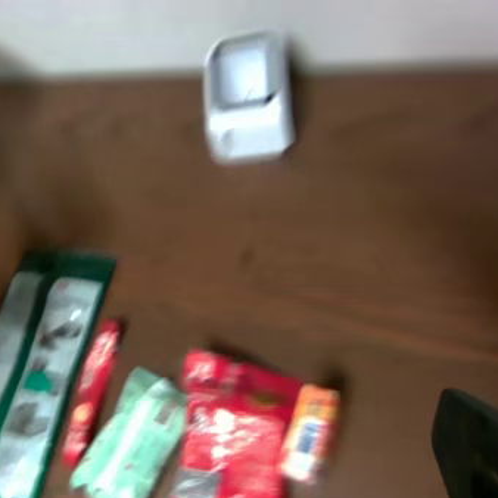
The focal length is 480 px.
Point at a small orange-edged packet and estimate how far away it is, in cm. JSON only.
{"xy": [302, 456], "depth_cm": 37.9}
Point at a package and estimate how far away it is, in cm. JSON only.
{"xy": [117, 473], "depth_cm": 45.1}
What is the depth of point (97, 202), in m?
0.630
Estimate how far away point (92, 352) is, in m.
0.534
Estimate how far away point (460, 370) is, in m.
0.413
